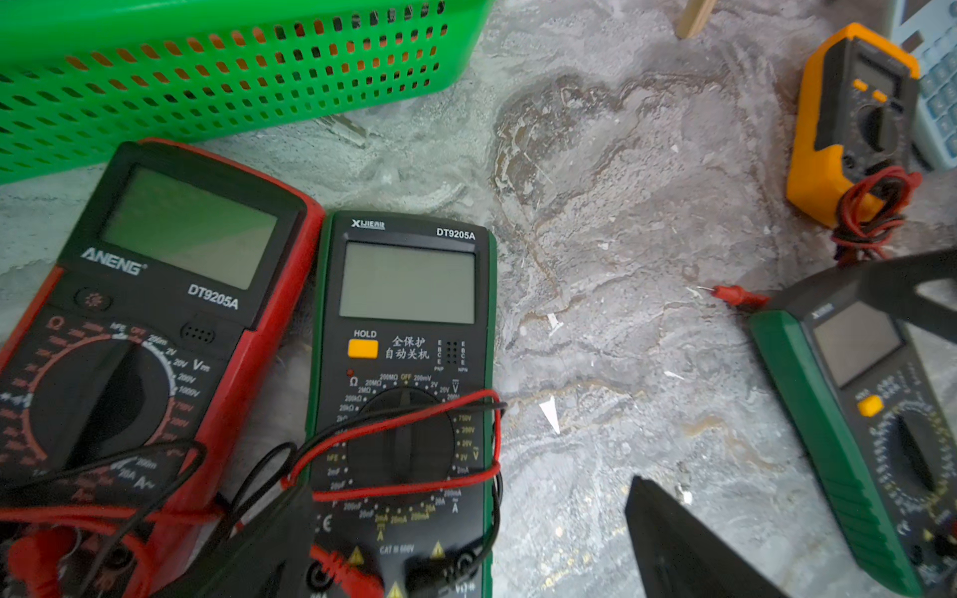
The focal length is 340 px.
<question>is the robot's hand on the left or right of the bright green perforated plastic basket at (114, 71) in this shot?</question>
<answer>right</answer>
<question>Which direction on screen, down or up, brings the red-framed multimeter at (137, 352) to the orange multimeter at (859, 83)?</question>
<answer>up</answer>
<question>Which direction, right or left, gets the red-framed multimeter at (137, 352) over to the orange multimeter at (859, 83)?</question>
<answer>right</answer>
<question>The bright green perforated plastic basket at (114, 71) stays put; to reach it, must the orange multimeter at (859, 83) move farther from the camera or closer to it?</question>
<answer>closer</answer>
<question>With the orange multimeter at (859, 83) as the destination, does the red-framed multimeter at (137, 352) travel closer to the camera or farther from the camera?</question>
<answer>farther</answer>
<question>To bring the red-framed multimeter at (137, 352) over to the bright green perforated plastic basket at (114, 71), does the robot need to move it down or up in the image?</question>
<answer>up</answer>
